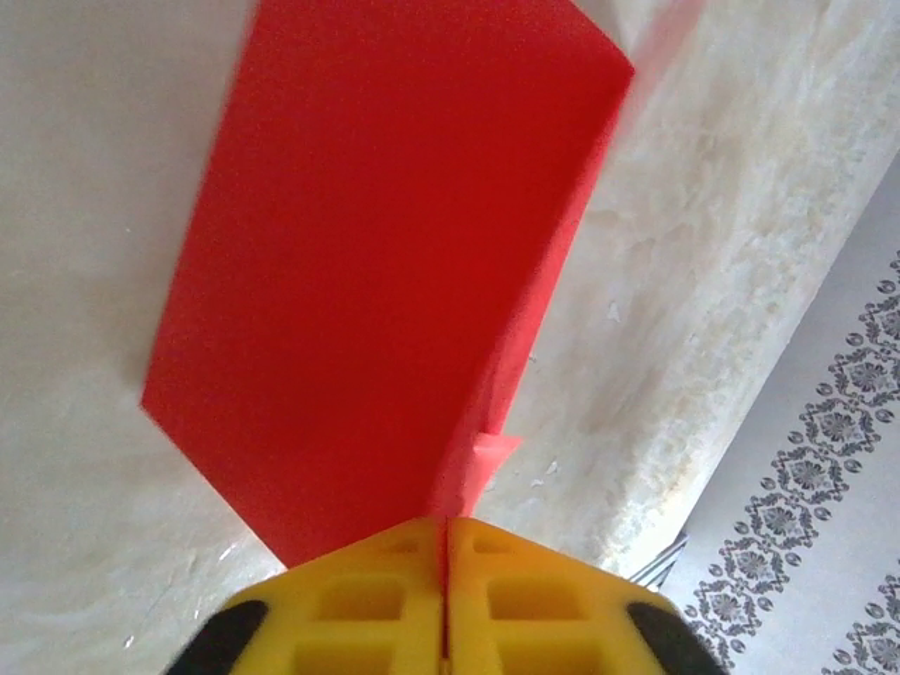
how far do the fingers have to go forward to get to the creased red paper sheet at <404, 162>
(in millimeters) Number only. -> 40
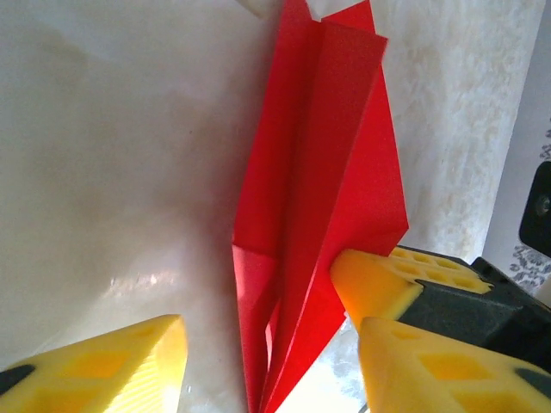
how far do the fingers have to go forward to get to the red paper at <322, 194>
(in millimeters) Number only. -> 43
